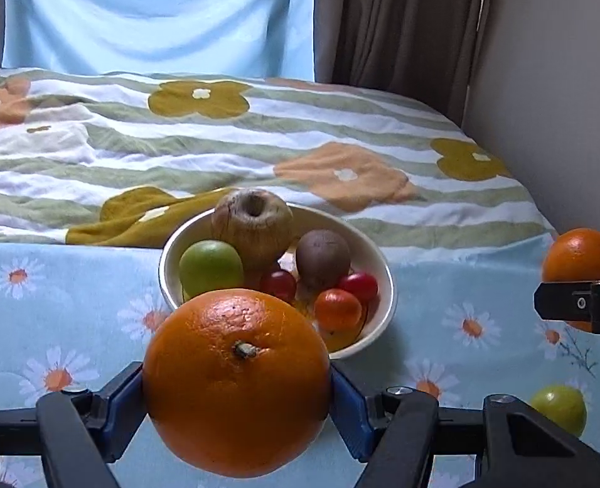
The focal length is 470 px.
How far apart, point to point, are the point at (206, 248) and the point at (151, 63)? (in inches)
54.7 inches.

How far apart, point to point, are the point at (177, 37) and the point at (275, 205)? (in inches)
52.9 inches.

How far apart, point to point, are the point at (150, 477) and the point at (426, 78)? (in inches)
61.9 inches.

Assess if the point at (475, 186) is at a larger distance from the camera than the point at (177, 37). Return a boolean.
False

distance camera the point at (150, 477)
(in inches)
10.3 inches.

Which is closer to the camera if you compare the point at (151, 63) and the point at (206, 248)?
The point at (206, 248).

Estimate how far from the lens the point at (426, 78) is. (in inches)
60.6 inches.

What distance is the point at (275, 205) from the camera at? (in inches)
15.9 inches.

